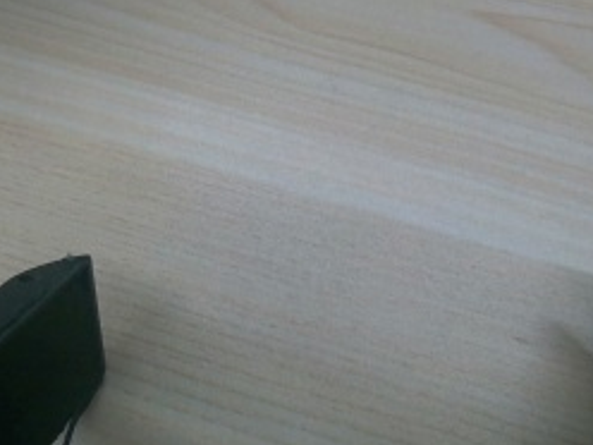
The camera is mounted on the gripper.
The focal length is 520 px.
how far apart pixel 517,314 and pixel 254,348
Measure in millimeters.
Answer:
Approx. 53 mm.
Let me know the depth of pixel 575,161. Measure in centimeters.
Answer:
Approx. 12.0 cm.
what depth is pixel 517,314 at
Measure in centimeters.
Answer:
Approx. 10.2 cm.
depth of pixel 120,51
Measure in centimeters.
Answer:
Approx. 13.8 cm.
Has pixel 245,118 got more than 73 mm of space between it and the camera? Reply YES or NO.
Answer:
YES.
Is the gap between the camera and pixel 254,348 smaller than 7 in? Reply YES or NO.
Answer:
YES.
